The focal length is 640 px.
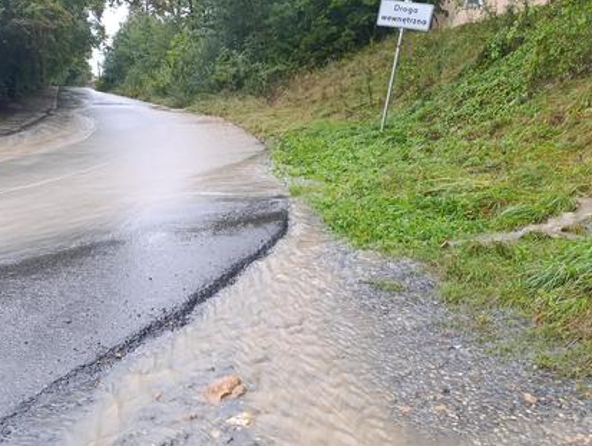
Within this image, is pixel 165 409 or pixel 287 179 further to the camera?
pixel 287 179

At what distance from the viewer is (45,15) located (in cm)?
2468

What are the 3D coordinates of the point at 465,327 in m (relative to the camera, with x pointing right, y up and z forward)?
(1.24, -0.77, 4.69)

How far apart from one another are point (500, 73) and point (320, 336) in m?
10.4

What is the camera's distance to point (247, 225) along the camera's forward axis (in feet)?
25.5

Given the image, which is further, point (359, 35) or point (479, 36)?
point (359, 35)

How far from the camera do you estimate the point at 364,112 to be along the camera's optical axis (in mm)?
16718

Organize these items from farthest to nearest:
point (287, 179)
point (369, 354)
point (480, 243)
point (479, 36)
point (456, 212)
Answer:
point (479, 36), point (287, 179), point (456, 212), point (480, 243), point (369, 354)

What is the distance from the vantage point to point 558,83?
11.5m

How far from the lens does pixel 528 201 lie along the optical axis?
23.8 feet

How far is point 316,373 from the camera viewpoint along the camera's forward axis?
13.6 ft

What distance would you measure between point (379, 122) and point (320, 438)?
11697mm

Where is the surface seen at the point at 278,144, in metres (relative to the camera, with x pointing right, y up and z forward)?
(-0.41, 1.81, 14.85)

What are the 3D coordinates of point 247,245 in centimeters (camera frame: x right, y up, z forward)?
(-54, -25, 695)

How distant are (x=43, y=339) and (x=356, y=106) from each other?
45.9ft

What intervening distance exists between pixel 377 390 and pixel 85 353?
6.70 feet

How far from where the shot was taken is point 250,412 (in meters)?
3.68

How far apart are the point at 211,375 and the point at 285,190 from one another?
19.1ft

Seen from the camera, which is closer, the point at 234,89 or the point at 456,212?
the point at 456,212

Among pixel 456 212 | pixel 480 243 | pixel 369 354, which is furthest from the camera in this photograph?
pixel 456 212

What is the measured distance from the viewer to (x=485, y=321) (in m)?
4.74

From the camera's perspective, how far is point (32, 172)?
11.8m

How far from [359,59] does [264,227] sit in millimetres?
16202
